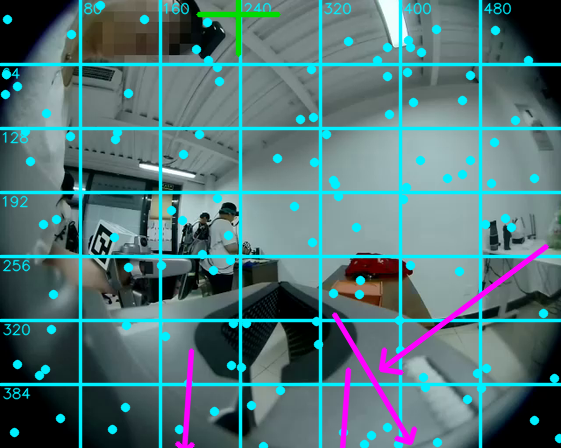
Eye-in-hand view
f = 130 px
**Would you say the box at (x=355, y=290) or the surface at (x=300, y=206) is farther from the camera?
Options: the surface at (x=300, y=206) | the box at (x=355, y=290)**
the surface at (x=300, y=206)

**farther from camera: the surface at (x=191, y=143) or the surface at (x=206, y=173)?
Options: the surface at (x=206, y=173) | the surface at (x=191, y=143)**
the surface at (x=206, y=173)

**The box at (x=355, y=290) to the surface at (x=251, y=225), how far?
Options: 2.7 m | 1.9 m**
1.9 m

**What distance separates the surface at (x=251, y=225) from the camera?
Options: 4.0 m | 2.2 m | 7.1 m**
2.2 m

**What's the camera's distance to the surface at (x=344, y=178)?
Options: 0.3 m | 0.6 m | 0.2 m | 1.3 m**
1.3 m

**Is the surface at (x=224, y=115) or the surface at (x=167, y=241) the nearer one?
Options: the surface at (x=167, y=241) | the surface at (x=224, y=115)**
the surface at (x=224, y=115)

